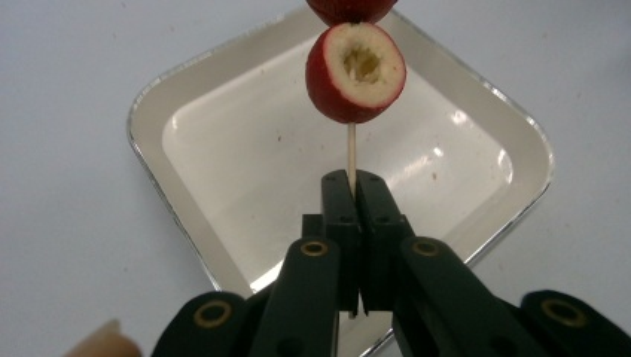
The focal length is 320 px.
Input: Can you see whether the white foil-rimmed tray seen at column 237, row 145 or the thin stick seen at column 351, row 124 is farther from the camera?
Output: The white foil-rimmed tray.
Input: What width must the gripper clear to close on the fruit slice seen at column 356, row 64 (metres)?
Output: About 0.026 m.
Input: Q: distance between the fruit slice seen at column 356, row 64 and the thin stick seen at column 351, row 124 (metres)?
Output: About 0.016 m.
